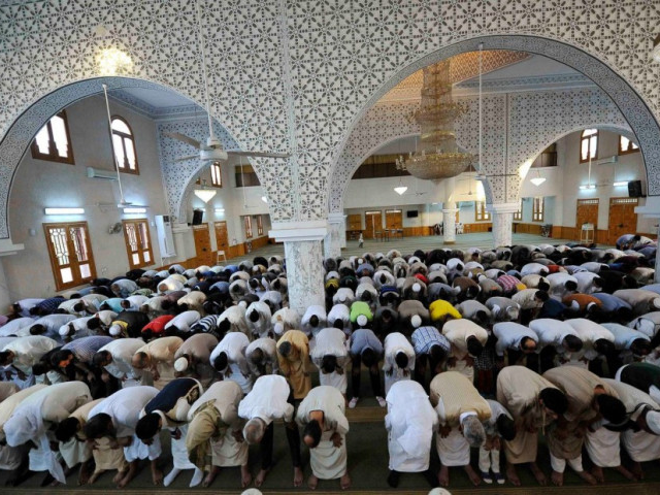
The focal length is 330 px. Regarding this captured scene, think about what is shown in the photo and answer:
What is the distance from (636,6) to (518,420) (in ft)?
15.4

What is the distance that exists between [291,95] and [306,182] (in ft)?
3.51

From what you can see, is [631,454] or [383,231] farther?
[383,231]

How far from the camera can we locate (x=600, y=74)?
3858 mm

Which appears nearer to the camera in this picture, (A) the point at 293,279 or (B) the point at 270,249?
(A) the point at 293,279

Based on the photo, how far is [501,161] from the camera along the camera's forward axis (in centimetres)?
843

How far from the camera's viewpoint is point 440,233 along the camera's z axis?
16.8 m

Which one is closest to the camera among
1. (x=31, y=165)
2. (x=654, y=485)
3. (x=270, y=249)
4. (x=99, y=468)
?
(x=654, y=485)

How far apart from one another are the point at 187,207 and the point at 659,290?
10.9 m

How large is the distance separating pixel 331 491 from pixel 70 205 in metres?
7.48

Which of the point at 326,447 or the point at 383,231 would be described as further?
the point at 383,231

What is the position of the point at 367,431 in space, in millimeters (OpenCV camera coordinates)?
(342, 1648, 2918)

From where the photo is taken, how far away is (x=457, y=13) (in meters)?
3.74

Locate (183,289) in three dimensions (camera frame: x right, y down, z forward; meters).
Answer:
(-2.73, 0.78, 6.19)

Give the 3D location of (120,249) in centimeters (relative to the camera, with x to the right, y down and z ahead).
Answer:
(-509, 4, 813)

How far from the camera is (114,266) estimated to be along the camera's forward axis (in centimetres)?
794

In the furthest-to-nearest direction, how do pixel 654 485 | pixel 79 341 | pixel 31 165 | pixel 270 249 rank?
pixel 270 249 → pixel 31 165 → pixel 79 341 → pixel 654 485

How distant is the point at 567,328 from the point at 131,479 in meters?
4.03

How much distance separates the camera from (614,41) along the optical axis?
3.64 metres

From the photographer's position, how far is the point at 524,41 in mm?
3827

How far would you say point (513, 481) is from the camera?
2.29 meters

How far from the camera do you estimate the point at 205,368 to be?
11.3ft

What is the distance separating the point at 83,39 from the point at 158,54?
0.96 meters
